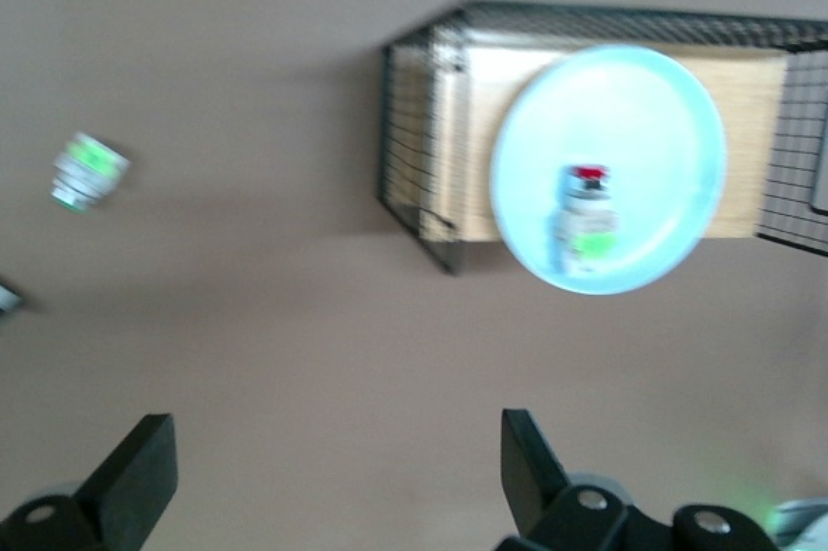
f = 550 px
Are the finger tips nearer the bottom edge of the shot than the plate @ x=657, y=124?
Yes.
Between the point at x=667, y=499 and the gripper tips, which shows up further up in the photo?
The gripper tips.
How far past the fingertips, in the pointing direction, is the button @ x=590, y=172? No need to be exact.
About 0.25 m.
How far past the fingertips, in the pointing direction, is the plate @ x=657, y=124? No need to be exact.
About 0.27 m.
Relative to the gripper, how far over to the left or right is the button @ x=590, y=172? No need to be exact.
Right: 0.17 m.
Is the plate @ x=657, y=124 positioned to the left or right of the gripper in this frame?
Right.
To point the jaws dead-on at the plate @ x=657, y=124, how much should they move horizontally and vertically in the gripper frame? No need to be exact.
Right: 0.23 m; up: 0.11 m.
